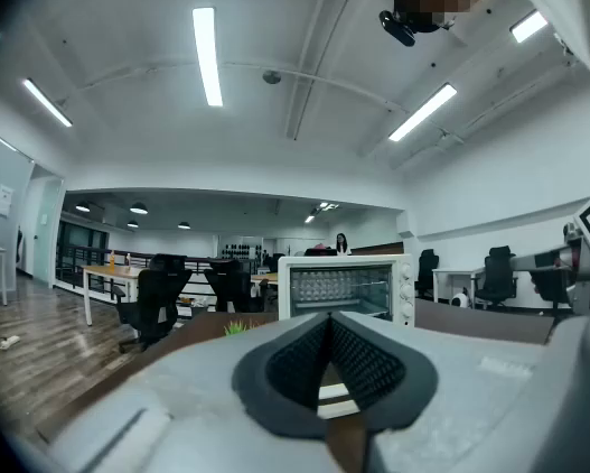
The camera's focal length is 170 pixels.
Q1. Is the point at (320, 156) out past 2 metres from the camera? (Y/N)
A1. Y.

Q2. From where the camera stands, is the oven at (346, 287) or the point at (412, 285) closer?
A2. The point at (412, 285).

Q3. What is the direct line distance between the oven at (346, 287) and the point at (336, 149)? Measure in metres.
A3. 3.09 metres.

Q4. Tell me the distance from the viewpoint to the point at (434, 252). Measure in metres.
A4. 2.63 metres.

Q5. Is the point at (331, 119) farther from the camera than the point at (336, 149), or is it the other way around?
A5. The point at (336, 149).

